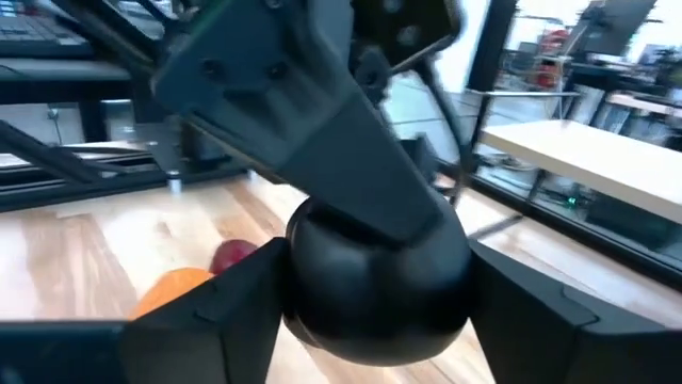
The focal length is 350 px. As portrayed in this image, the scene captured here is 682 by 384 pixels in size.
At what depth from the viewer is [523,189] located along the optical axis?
1.742 feet

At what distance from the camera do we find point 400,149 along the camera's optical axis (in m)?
0.073

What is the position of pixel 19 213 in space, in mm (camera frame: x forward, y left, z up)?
(354, 331, -19)

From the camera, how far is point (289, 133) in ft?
0.256

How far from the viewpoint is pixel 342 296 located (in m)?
0.083

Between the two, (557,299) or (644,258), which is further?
(644,258)

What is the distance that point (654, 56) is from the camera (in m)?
2.849

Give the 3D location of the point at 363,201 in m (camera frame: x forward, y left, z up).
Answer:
(0.074, -0.005, -0.001)

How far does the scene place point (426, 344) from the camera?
87 millimetres

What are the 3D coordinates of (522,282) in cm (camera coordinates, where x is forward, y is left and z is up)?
(7.5, -4.0, -1.9)

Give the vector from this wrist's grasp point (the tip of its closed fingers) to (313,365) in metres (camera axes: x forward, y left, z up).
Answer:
(0.137, 0.030, -0.103)

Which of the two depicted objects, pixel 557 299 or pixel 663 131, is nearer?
pixel 557 299

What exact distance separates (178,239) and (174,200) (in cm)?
8.7

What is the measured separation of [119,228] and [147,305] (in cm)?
18.2

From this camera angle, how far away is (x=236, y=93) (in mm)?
79

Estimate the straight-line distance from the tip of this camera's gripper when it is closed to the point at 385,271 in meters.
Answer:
0.027

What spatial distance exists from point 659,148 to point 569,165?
0.170 metres

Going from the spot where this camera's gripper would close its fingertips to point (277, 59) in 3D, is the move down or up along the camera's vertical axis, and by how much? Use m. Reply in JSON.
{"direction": "up", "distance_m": 0.050}

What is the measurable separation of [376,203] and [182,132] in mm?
458

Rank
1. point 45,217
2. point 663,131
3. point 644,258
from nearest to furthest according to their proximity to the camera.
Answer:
point 45,217
point 644,258
point 663,131

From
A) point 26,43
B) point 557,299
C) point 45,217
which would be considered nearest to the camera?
point 557,299

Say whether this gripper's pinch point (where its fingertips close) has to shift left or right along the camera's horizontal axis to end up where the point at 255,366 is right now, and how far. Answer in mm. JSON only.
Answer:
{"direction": "left", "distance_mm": 29}

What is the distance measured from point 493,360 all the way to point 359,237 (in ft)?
0.145

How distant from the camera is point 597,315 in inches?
2.40

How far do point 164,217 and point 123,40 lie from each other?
1.099 ft

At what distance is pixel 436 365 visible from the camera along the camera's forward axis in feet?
0.850

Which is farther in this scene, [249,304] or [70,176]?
[70,176]
